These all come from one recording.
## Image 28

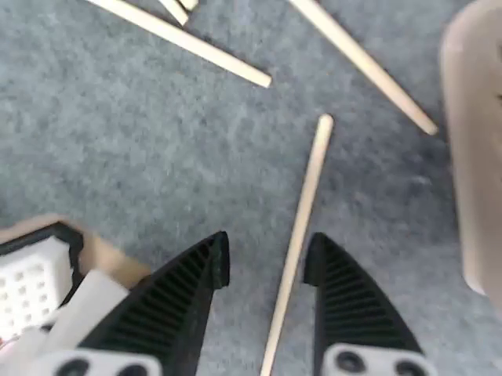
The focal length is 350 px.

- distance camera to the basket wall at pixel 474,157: 6 inches
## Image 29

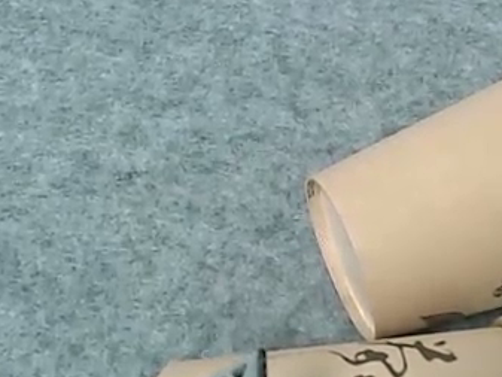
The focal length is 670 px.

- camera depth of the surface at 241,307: 8 inches
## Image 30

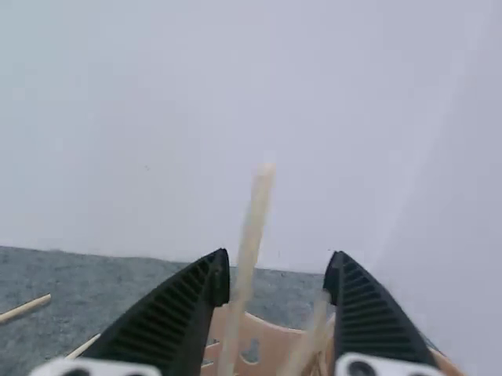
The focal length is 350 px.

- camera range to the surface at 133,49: 15 inches
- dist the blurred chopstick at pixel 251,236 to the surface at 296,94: 8 inches
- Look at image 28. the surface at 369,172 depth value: 7 inches
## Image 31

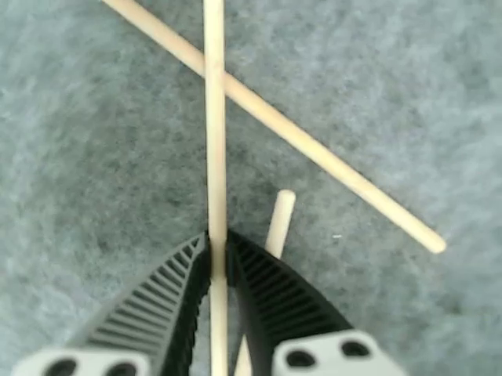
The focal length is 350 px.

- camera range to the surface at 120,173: 5 inches
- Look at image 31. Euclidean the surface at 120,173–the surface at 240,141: 2 inches
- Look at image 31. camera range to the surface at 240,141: 5 inches
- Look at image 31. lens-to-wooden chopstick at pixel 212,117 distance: 5 inches
